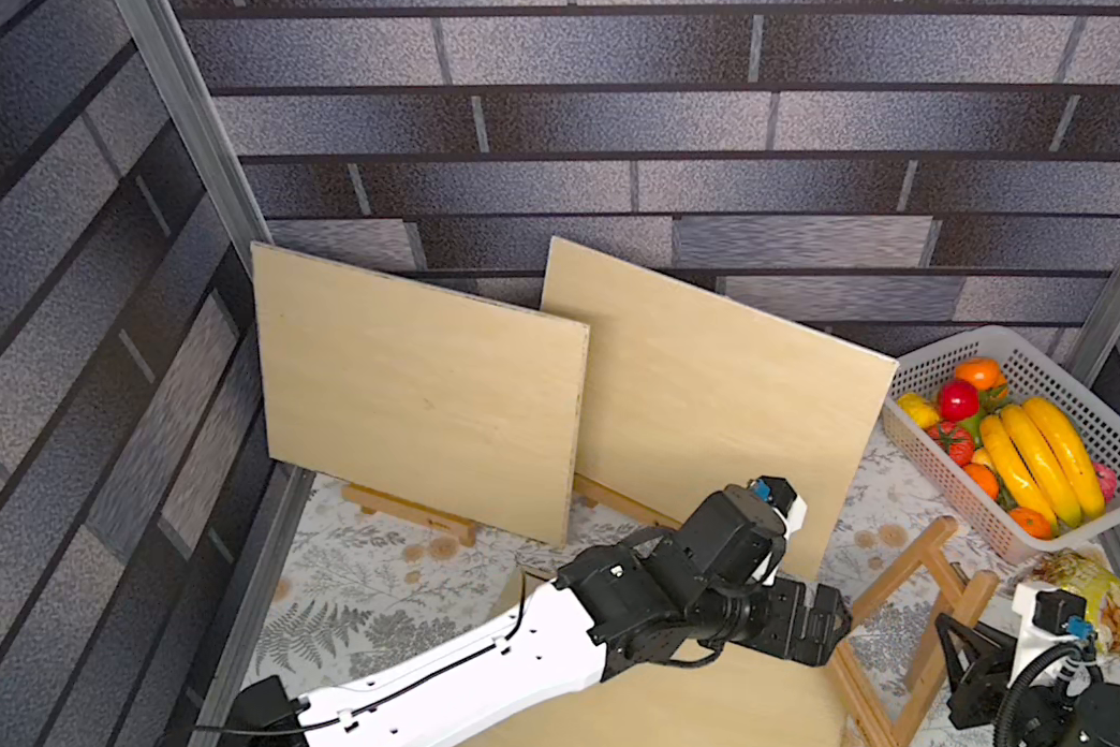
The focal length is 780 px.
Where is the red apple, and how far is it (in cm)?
(959, 397), 107.1 cm
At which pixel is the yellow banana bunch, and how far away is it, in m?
(1037, 450), 1.035 m
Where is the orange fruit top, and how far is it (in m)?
(985, 374), 1.130 m
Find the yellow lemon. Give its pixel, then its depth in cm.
(913, 401), 112.5 cm
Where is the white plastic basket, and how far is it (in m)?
(1017, 443), 1.053 m
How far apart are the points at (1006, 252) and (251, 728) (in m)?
1.07
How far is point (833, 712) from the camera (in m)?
0.89
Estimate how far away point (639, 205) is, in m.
1.03
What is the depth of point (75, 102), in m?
0.74
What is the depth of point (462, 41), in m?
0.87
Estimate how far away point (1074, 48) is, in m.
0.88
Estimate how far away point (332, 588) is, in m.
1.01
